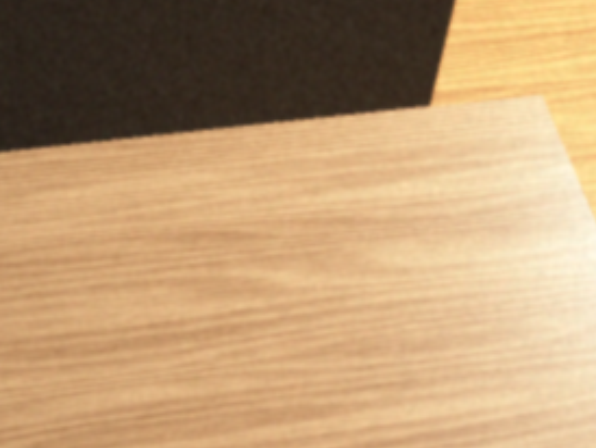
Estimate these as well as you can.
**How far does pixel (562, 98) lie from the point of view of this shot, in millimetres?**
1618

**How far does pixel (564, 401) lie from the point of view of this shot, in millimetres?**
524

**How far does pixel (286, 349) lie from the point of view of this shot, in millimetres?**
532

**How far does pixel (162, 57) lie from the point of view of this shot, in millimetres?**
822

